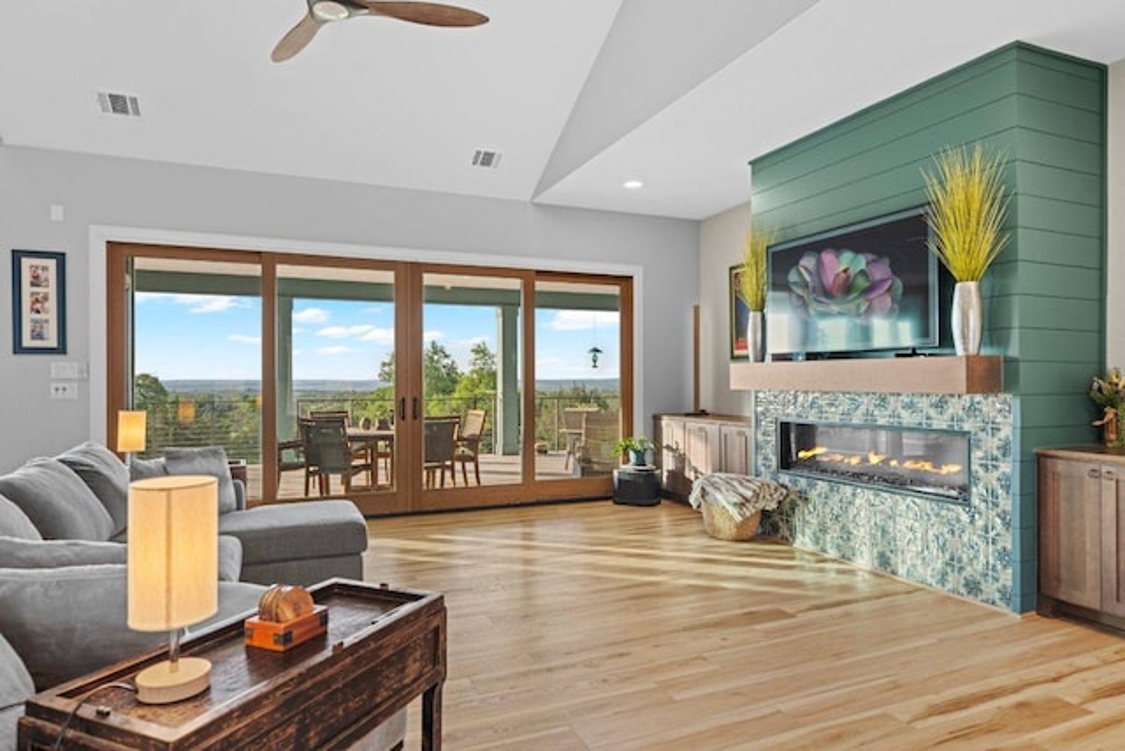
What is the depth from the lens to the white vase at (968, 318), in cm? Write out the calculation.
Edges: (966, 281), (966, 355)
Physical size across the line of sight ~ 37.5 cm
Apparent size = 355 - 281 = 74 px
Focal length ~ 710 px
Depth = focal length * physical size / apparent size = 710 * 37.5 / 74 = 359.8 cm
